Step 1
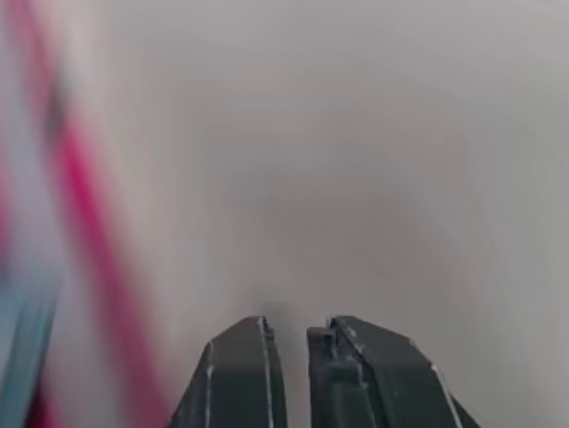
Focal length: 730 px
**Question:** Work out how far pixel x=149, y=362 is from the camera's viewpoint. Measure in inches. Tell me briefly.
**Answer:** Close to 4.3 inches.

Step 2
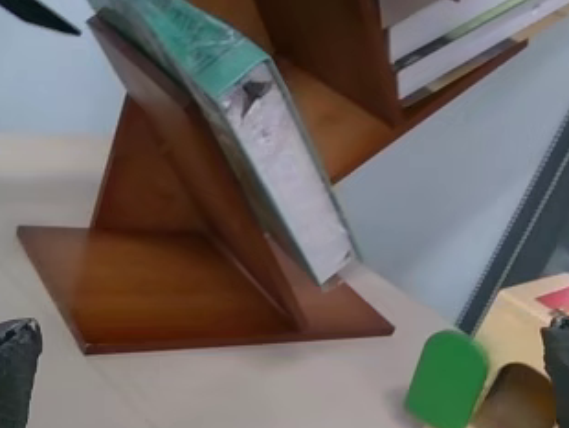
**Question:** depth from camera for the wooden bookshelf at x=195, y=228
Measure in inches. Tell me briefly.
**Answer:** I'd say 23.9 inches.

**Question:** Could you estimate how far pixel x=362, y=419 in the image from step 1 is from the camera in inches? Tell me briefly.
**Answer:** Estimated at 2.7 inches.

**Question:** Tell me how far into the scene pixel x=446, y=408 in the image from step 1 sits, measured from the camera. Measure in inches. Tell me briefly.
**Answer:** Estimated at 2.7 inches.

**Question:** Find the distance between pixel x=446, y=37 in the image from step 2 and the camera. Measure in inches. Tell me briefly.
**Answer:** Close to 17.9 inches.

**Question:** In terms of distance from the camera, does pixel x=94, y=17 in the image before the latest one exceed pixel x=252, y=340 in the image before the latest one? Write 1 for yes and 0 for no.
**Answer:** 1

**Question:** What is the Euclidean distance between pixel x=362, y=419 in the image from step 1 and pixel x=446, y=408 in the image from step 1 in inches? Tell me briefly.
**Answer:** Somewhere around 0.3 inches.

